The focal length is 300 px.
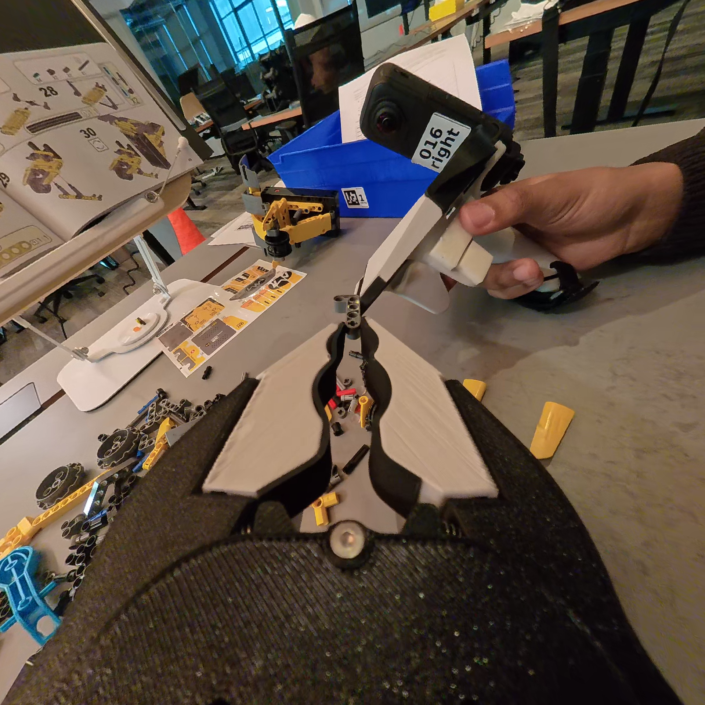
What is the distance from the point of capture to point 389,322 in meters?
0.282

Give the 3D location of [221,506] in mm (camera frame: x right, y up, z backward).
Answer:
(-27, -32, -61)

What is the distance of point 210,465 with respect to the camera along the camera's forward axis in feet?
0.226

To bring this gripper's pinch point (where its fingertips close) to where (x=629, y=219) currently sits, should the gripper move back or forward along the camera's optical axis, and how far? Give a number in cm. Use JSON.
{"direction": "forward", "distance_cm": 3.8}

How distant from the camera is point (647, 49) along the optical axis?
7.749 ft

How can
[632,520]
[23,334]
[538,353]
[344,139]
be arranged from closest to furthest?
[632,520] < [538,353] < [344,139] < [23,334]

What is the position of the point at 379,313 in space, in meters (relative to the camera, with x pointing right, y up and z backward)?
(0.027, 0.039, -0.294)

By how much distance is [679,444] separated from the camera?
15.3 centimetres

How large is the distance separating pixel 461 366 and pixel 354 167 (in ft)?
1.003

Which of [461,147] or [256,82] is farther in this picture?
[256,82]

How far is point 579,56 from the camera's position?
279.7 cm

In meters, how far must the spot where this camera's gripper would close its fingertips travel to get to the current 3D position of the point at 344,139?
0.511

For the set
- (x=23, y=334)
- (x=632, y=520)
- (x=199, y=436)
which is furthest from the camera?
(x=23, y=334)

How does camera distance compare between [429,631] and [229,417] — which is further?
[229,417]

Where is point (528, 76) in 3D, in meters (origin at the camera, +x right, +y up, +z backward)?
(1.837, 2.890, -3.093)

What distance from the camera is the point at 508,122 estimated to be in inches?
15.15

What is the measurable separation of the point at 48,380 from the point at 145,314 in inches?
6.11

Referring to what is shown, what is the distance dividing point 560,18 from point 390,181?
1.308 metres

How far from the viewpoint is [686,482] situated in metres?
0.142

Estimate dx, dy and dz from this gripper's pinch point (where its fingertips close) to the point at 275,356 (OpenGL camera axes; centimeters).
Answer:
(-7.8, -1.8, -14.8)

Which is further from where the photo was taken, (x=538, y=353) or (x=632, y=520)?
(x=538, y=353)

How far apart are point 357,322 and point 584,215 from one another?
159 millimetres

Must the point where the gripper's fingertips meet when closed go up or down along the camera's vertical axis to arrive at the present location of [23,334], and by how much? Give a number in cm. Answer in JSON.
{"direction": "up", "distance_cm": 15.5}

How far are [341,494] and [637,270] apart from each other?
0.280 m

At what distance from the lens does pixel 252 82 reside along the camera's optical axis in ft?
12.586

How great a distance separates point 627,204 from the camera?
18.2 cm

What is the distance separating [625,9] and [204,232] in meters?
3.266
